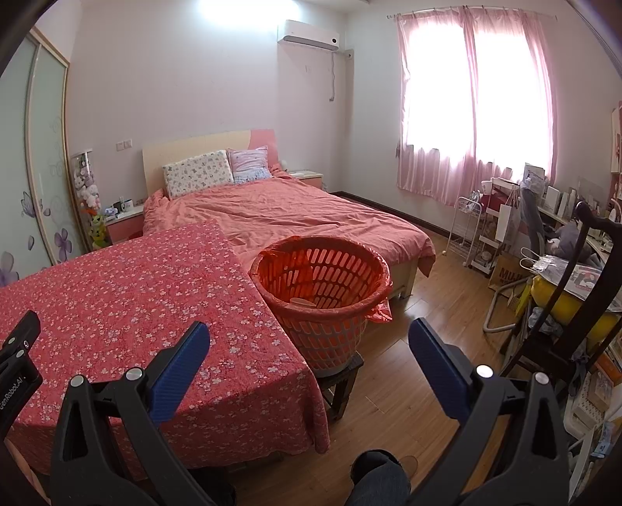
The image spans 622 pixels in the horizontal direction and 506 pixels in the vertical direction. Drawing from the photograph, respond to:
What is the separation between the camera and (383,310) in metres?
0.417

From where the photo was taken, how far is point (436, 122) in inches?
72.26

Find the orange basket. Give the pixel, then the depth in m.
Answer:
(322, 311), 0.344 m

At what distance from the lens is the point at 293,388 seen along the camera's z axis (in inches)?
9.64

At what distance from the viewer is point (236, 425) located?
226 mm

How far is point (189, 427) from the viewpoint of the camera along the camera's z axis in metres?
0.186

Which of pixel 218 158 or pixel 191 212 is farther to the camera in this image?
pixel 218 158

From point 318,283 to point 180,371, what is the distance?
53.6cm

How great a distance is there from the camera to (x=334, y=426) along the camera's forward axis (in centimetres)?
71.7

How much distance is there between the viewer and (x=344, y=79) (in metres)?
2.561

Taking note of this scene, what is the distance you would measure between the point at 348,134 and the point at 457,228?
1.853 m

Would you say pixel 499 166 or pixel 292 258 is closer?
pixel 292 258

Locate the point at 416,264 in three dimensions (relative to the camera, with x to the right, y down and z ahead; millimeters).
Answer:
(619, 61, 1306)

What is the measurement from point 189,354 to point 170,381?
0.018m

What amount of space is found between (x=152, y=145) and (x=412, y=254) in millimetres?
2295

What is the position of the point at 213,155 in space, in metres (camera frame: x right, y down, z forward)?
(-0.917, -0.926, 1.994)

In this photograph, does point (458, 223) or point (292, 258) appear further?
point (458, 223)

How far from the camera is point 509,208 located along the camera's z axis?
118.6cm
